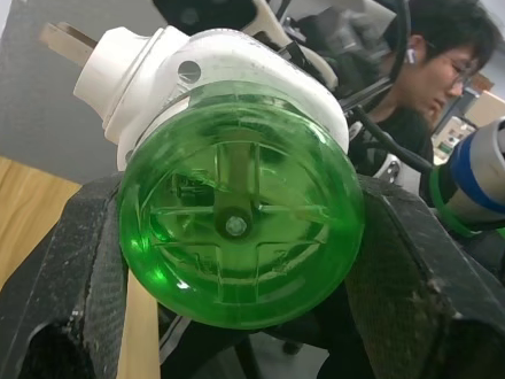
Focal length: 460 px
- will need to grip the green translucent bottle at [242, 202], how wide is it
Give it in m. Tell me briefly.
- Probably around 0.042 meters.
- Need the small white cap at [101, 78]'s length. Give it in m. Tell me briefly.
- Somewhere around 0.024 meters.
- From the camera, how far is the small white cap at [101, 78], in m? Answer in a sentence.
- Its depth is about 0.121 meters.
